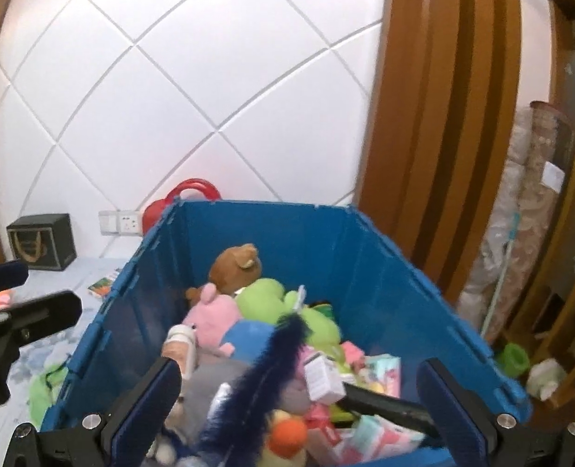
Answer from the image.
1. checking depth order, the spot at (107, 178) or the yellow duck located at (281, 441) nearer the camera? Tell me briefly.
Looks like the yellow duck located at (281, 441).
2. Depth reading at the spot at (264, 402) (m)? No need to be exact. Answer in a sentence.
That's 0.27 metres.
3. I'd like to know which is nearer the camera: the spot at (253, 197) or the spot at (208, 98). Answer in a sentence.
The spot at (208, 98) is in front.
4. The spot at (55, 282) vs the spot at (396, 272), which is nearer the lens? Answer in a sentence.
The spot at (396, 272) sits closer.
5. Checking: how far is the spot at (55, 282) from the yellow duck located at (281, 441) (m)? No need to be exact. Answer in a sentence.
The distance is about 0.91 metres.
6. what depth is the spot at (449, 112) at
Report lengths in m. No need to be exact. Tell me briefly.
0.67 metres or so.
